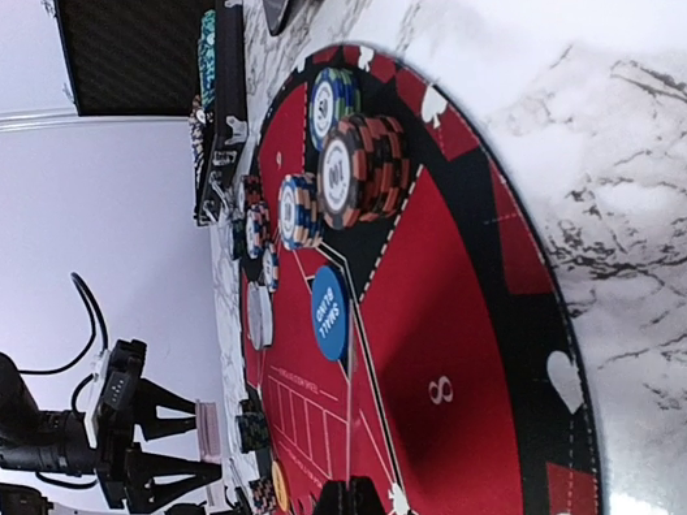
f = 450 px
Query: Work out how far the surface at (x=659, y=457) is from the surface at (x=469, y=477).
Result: 68 millimetres.
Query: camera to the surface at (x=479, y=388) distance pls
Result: 121 millimetres.
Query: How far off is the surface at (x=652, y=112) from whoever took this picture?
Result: 70 millimetres.
